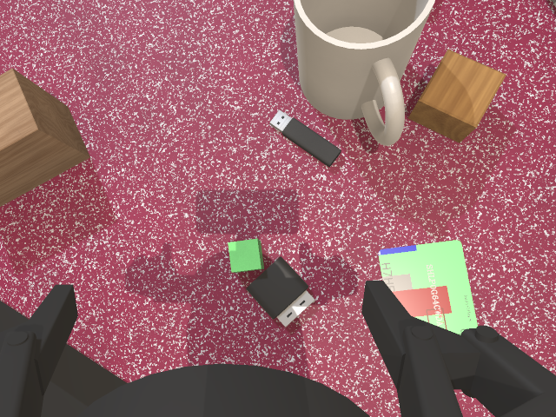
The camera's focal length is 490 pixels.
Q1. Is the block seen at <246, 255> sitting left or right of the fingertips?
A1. Right.

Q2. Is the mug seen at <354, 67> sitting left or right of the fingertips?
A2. Right.

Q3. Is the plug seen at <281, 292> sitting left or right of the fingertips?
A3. Right.

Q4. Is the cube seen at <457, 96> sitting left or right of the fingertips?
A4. Right.

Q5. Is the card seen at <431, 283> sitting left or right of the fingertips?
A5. Right.

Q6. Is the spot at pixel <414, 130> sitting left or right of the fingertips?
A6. Right.

